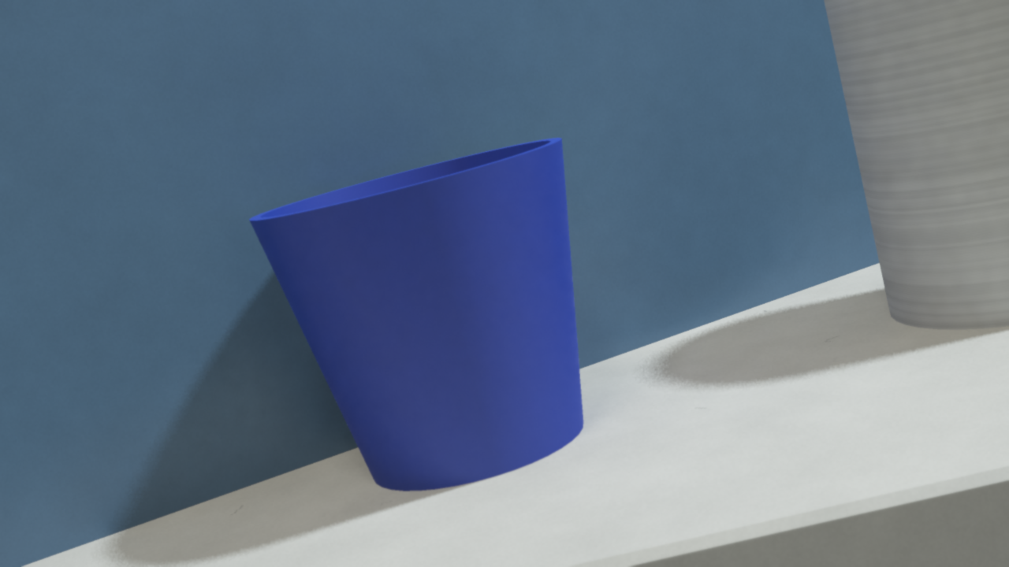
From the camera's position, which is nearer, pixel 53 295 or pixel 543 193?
pixel 543 193

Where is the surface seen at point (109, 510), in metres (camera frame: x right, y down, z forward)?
(-0.113, 0.065, 0.354)

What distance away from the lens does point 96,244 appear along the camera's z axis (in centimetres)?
34.9

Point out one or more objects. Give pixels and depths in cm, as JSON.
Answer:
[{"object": "cup", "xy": [441, 313], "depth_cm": 30.2}]

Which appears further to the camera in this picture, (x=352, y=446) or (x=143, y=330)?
(x=352, y=446)

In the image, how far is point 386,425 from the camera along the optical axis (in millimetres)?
317

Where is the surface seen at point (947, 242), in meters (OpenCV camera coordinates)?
(0.120, -0.011, 0.336)

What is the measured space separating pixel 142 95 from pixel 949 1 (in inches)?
8.68

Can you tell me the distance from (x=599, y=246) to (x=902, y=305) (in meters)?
0.100

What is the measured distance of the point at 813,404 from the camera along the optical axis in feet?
1.014

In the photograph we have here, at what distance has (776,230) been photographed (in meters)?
0.435

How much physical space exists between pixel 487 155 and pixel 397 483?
0.102 metres

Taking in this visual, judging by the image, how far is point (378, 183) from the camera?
37.3cm

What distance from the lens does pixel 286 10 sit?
0.367 m

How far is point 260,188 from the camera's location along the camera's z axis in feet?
1.201

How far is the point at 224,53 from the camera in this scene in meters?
0.360

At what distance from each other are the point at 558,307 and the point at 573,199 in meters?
0.090
